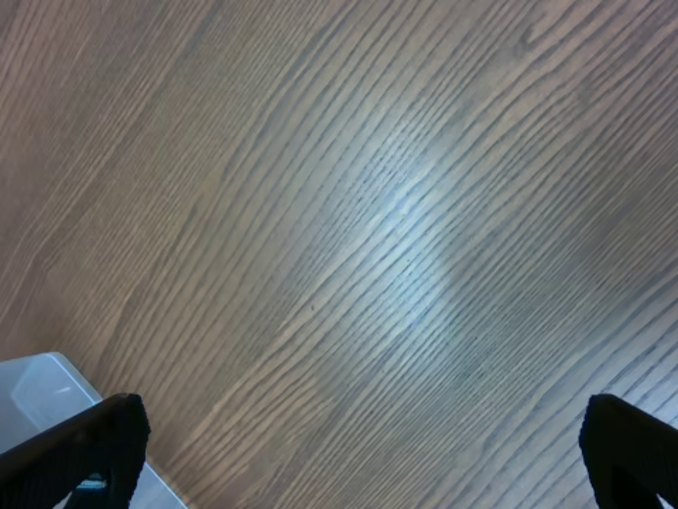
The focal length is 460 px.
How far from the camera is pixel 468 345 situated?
12.60 inches

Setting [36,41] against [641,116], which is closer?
[641,116]

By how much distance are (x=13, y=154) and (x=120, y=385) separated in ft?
0.778

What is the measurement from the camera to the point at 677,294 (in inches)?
10.90

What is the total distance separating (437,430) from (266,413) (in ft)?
0.451

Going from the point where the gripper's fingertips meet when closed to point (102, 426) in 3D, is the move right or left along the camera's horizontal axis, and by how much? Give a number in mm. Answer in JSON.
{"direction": "left", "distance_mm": 45}

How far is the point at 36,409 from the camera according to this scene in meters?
0.372

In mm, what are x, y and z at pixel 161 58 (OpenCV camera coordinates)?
(-144, -160, 378)

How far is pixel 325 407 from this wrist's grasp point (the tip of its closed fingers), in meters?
0.277

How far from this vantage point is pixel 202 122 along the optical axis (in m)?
0.371

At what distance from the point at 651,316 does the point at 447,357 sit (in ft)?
0.439

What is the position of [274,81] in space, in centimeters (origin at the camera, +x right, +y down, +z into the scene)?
(-4.8, -13.1, 34.9)

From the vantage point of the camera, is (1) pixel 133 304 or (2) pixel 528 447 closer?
(2) pixel 528 447

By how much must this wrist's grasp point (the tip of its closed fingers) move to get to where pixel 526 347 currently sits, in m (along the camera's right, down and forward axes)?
(0.125, 0.029, 0.213)

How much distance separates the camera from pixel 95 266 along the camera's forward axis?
1.366ft

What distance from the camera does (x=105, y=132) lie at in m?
0.401

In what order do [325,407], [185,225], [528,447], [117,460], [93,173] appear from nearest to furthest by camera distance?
[117,460] → [528,447] → [325,407] → [185,225] → [93,173]

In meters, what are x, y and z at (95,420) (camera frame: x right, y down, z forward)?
(-0.042, 0.029, 0.080)

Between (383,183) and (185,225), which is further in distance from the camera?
(185,225)

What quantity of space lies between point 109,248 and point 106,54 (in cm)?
16.5

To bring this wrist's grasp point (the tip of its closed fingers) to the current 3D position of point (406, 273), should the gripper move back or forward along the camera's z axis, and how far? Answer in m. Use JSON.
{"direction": "forward", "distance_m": 0.235}

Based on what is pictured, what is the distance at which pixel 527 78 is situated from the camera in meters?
0.294

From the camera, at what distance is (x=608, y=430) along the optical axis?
83mm

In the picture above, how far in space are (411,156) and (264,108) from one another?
120mm

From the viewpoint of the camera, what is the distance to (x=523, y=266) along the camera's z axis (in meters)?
0.304

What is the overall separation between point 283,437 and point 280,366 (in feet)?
0.192

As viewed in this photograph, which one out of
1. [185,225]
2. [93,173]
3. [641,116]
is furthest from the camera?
[93,173]
